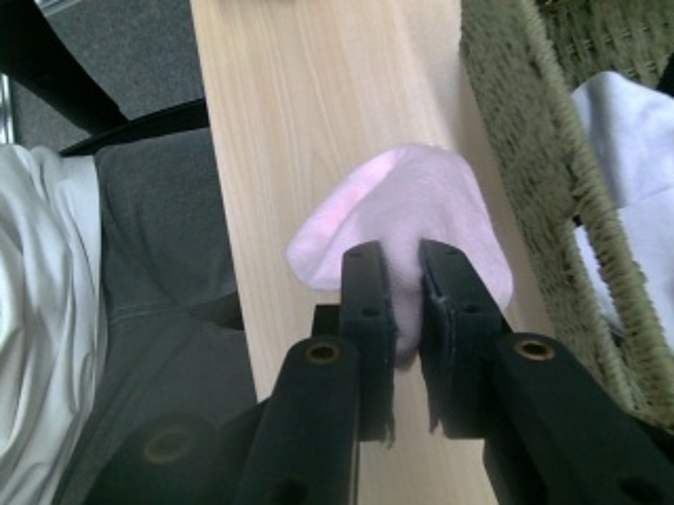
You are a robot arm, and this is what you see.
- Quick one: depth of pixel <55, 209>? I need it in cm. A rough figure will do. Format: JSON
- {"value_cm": 41}
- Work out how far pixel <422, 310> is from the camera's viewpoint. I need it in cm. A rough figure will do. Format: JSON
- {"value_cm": 10}
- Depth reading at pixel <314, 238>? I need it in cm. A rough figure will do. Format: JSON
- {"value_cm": 17}
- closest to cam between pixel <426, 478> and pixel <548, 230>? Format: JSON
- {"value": "pixel <548, 230>"}
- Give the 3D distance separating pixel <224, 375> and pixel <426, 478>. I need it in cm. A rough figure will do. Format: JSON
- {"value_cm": 22}
